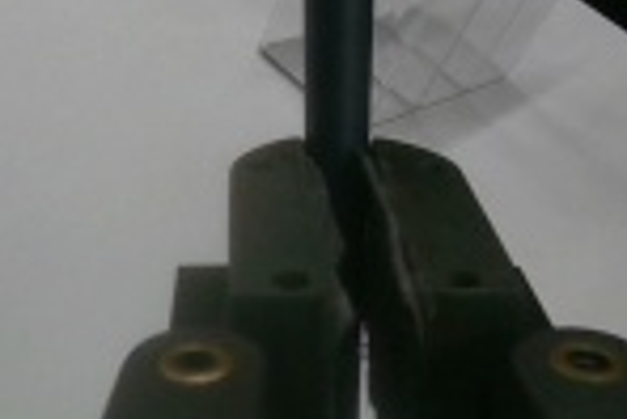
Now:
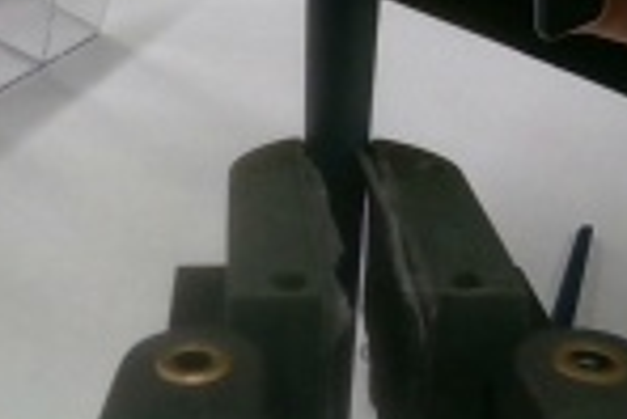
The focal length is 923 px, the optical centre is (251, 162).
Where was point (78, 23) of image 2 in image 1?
[490, 66]
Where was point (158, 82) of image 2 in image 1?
[546, 129]
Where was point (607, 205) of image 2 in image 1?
out of view
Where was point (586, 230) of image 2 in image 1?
out of view
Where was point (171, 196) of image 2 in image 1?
[556, 222]
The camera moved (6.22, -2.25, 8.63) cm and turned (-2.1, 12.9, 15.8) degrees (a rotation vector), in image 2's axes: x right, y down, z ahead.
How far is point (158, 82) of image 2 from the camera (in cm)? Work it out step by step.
Same point in image 1: (546, 129)
Lens distortion: small
Without the rotation = (546, 129) rotated by (2.1, -12.9, -15.8) degrees = (308, 49)
Parallax in x = 308 - 158 = 150 px
Pixels from centre = 308 - 251 = 57 px
Depth = (focal length * move right - pixels from centre * move ahead) / parallax = (923 * 6.22 - 57 * 8.63) / 150 = (5741.06 - 491.91) / 150 = 5249.15 / 150 = 35.0 cm
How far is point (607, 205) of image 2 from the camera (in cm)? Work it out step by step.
Same point in image 1: out of view, so can't triangulate
Estimated depth ≈ 35.9 cm
